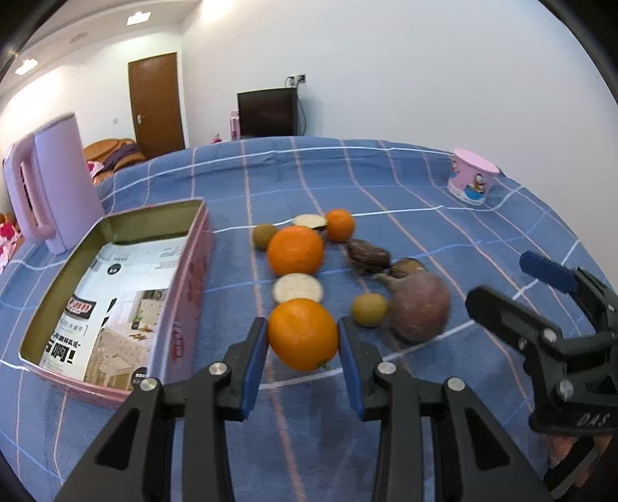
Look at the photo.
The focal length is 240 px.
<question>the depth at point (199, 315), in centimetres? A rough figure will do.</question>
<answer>That's 17 cm.</answer>
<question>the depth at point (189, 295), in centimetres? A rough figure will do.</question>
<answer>That's 15 cm.</answer>
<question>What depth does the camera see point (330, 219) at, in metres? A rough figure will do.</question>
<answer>Estimated at 0.23 m.</answer>
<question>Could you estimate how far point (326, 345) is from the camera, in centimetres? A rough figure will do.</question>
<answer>Approximately 11 cm.</answer>
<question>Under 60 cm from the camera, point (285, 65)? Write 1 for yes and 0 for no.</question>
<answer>0</answer>
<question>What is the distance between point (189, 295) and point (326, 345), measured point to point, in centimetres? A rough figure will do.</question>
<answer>Approximately 10 cm.</answer>
